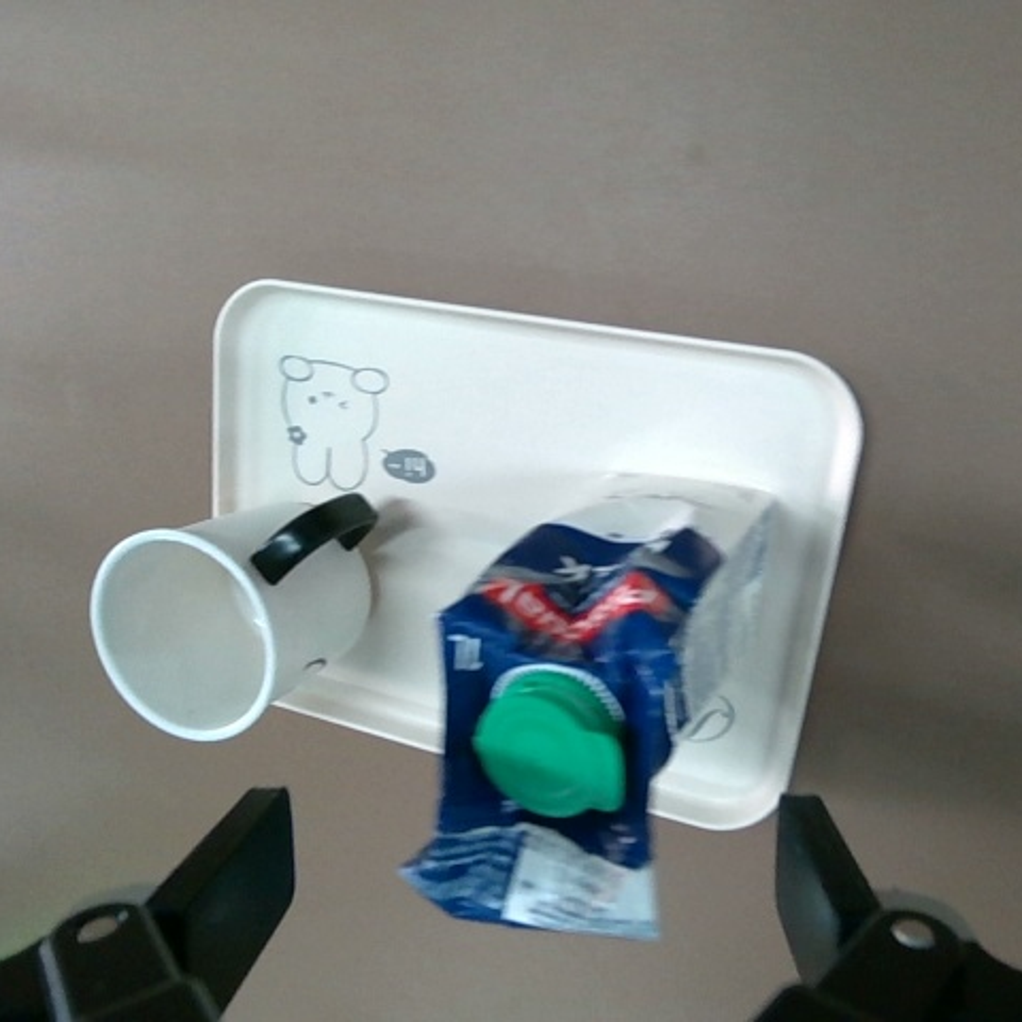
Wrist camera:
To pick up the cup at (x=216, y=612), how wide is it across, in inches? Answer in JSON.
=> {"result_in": 3.4}
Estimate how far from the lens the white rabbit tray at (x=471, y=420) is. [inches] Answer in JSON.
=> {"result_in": 15.0}
